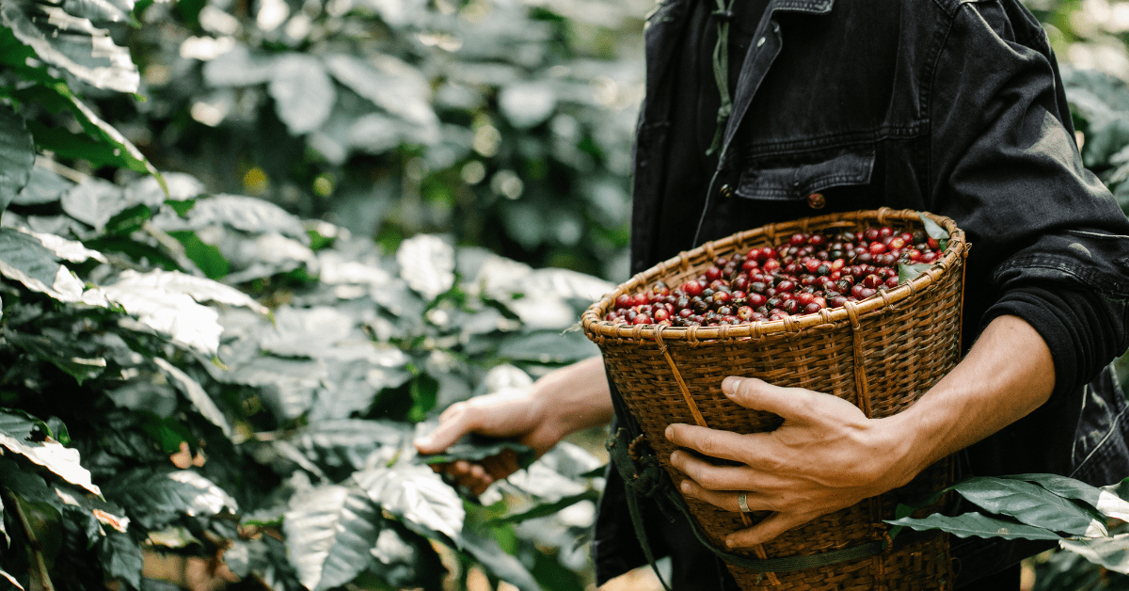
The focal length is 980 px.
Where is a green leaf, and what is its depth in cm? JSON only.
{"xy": [976, 527], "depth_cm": 71.6}
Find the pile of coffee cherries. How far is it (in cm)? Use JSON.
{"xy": [780, 280], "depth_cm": 79.5}
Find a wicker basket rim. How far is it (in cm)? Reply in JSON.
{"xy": [787, 322], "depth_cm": 68.4}
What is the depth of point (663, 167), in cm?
100.4
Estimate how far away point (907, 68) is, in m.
0.79
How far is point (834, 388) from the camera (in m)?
0.72
